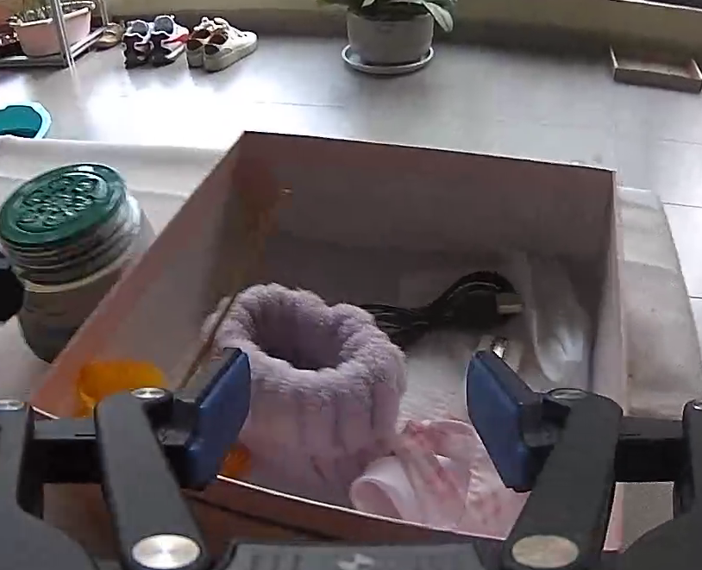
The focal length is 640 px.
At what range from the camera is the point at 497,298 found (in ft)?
0.998

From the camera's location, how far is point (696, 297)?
1.034m

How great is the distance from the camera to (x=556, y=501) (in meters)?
0.071

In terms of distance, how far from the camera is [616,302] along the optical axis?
23.5 centimetres

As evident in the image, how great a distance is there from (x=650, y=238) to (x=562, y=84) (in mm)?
1511

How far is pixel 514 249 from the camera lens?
32.9 centimetres

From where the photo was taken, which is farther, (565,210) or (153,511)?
(565,210)

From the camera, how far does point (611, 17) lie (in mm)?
1800

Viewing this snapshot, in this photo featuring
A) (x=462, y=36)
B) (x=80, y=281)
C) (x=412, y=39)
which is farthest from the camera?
(x=462, y=36)

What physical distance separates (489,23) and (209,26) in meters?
0.928

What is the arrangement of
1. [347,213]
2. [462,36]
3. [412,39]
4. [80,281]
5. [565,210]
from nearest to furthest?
[80,281] < [565,210] < [347,213] < [412,39] < [462,36]

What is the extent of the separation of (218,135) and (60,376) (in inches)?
56.99

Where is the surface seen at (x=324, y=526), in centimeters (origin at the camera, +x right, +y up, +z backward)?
(-0.8, -7.1, -17.9)

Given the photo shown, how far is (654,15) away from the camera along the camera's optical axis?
1750mm

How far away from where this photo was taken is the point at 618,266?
24.6cm

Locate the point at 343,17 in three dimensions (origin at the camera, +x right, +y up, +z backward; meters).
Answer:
(-0.027, 0.902, -2.041)

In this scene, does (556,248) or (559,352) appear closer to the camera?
(559,352)

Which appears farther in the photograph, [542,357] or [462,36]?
[462,36]

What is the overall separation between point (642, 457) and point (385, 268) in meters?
0.260

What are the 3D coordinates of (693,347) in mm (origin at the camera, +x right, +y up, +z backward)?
(168, -35, -284)

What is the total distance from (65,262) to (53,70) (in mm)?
2211

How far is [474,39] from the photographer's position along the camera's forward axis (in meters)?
1.978

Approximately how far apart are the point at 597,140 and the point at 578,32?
630 mm
